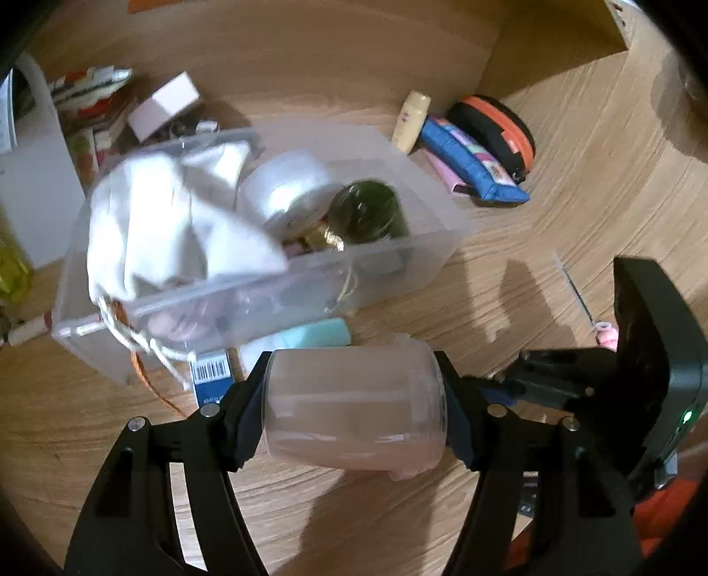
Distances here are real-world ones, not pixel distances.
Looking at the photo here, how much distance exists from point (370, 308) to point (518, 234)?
0.901 ft

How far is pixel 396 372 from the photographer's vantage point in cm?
9.6

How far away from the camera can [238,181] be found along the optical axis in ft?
0.433

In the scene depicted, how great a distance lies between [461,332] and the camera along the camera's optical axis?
215mm

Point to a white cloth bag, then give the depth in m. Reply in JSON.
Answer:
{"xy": [164, 231], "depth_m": 0.079}

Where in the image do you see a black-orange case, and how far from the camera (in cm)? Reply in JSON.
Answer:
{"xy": [496, 131], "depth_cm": 29.8}

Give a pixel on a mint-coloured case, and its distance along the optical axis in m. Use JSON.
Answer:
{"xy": [317, 335], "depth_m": 0.177}

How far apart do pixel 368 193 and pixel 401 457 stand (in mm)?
129

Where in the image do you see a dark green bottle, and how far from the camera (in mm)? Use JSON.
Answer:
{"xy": [370, 217], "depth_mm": 145}

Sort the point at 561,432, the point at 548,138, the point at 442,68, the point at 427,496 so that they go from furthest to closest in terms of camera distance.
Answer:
the point at 442,68 > the point at 548,138 > the point at 427,496 > the point at 561,432

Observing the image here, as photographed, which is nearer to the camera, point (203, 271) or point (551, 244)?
point (203, 271)

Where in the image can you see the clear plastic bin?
[398, 266]

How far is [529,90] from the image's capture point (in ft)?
0.887

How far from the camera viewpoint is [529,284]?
27.8cm

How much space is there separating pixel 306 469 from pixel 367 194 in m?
0.162

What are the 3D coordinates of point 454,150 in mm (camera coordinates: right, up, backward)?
(135, 184, -318)

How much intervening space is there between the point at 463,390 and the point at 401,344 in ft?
0.111

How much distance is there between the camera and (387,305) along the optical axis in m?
0.213

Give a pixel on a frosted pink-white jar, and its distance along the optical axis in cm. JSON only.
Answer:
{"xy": [354, 406], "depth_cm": 8.7}

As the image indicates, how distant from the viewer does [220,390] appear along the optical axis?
0.141 meters

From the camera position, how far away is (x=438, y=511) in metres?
0.126

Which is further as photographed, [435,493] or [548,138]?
[548,138]

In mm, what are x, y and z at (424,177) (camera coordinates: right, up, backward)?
(55, 87, -200)
